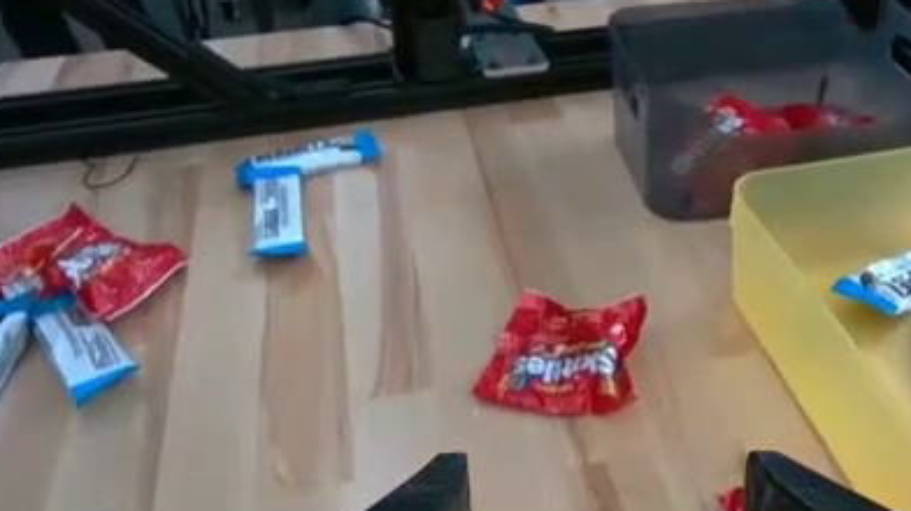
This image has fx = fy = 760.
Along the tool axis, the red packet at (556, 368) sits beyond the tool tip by 24.7 centimetres.
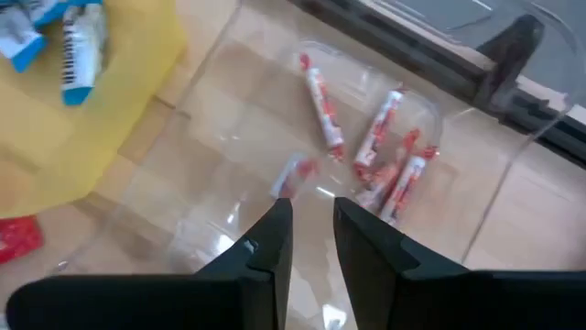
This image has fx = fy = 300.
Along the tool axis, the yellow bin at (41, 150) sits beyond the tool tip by 13.5 centimetres.
